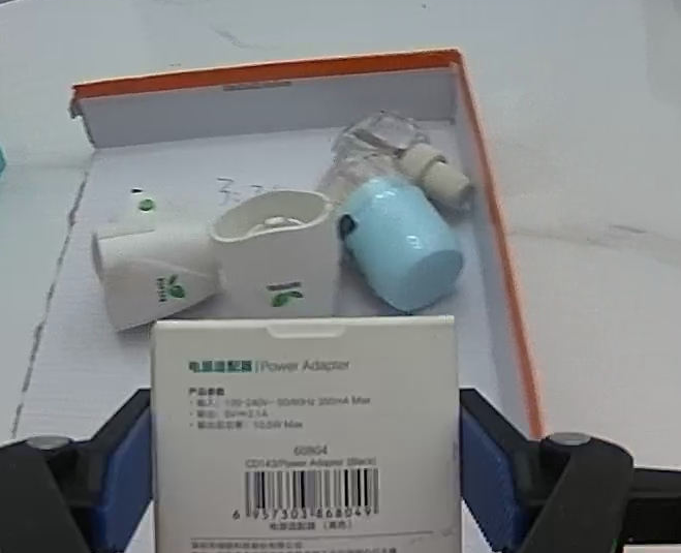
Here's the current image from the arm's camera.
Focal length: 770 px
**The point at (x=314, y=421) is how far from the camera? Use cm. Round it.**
13 centimetres.

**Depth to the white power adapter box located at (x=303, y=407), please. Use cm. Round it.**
13 centimetres.

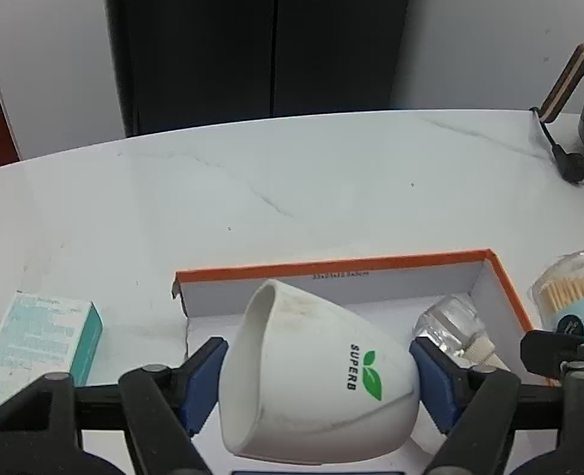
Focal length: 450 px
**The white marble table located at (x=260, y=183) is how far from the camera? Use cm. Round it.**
43 centimetres.

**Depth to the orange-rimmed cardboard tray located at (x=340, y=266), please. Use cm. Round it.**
30 centimetres.

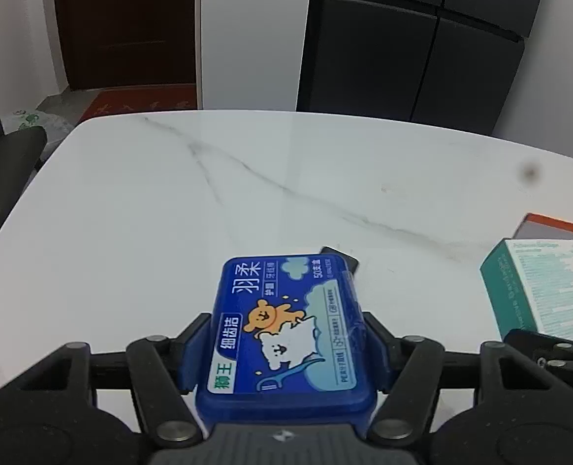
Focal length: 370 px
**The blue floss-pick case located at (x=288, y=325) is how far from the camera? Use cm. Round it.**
13 centimetres.

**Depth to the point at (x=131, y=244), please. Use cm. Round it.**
32 centimetres.

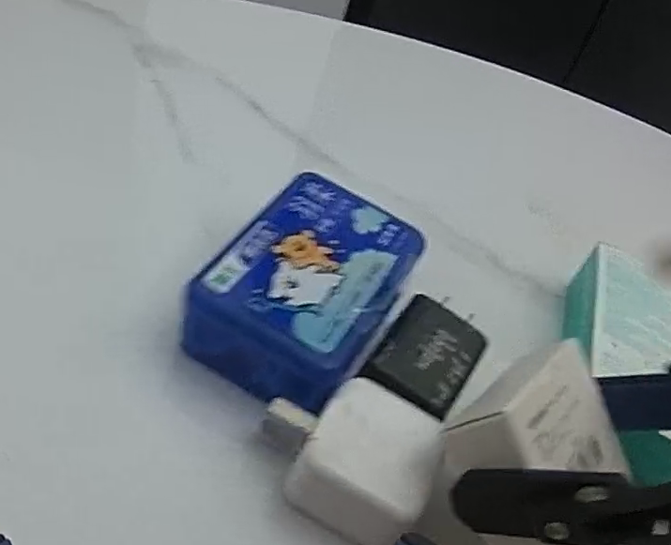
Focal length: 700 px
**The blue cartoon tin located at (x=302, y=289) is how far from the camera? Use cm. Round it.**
24 centimetres.

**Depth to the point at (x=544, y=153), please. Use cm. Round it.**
43 centimetres.

